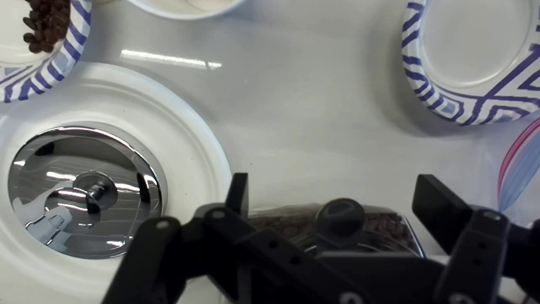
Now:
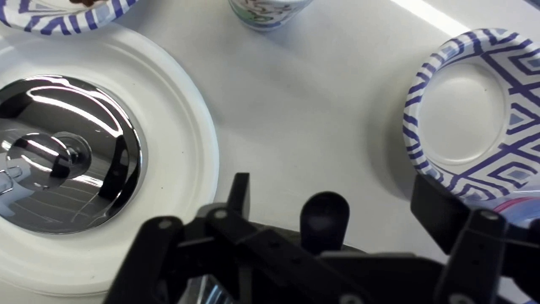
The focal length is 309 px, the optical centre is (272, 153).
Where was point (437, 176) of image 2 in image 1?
[455, 110]
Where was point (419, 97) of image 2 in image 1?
[416, 31]
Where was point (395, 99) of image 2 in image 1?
[391, 37]
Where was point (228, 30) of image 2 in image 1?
[190, 24]
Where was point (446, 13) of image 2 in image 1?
out of view
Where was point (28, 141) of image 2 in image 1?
[58, 191]
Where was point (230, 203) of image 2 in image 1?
on the gripper
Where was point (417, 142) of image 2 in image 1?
[424, 82]
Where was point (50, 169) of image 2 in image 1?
[86, 209]
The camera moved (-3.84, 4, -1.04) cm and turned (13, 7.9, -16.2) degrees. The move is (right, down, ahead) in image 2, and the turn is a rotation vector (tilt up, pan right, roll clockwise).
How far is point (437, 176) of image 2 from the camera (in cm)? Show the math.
Match in image 1: (455, 110)
Lens distortion: small
With the camera's turn undone = (455, 110) rotated by (-13, -7.9, 16.2) degrees = (398, 224)
Shift in y = 224 − 176 = 48 px
Pixels from centre = 224 − 153 = 71 px
Depth = (focal length × move down − pixels from centre × move ahead) / shift = (309 × 4 − 71 × (-1.04)) / 48 = (1236 − (-73.84)) / 48 = 1309.84 / 48 = 27.3 cm
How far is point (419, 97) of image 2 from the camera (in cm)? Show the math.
Match in image 1: (416, 31)
Lens distortion: small
With the camera's turn undone = (416, 31) rotated by (-13, -7.9, 16.2) degrees = (378, 144)
Shift in y = 144 − 97 = 47 px
Pixels from centre = 144 − 153 = -9 px
Depth = (focal length × move down − pixels from centre × move ahead) / shift = (309 × 4 − (-9) × (-1.04)) / 47 = (1236 − 9.36) / 47 = 1226.64 / 47 = 26.1 cm
